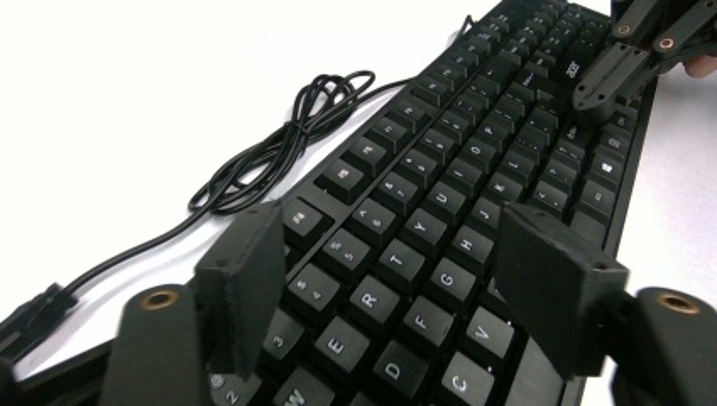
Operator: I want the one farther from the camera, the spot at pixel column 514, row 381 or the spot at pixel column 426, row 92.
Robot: spot at pixel column 426, row 92
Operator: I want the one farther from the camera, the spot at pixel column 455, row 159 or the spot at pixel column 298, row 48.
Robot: spot at pixel column 298, row 48
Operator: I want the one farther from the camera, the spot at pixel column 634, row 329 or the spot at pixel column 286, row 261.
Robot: spot at pixel column 286, row 261
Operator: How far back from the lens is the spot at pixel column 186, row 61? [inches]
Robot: 9.2
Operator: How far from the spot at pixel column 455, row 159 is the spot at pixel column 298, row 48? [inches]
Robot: 5.9
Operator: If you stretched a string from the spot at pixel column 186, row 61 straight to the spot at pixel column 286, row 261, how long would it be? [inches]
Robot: 6.8
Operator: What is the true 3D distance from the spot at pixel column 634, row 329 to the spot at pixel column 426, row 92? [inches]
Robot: 6.5
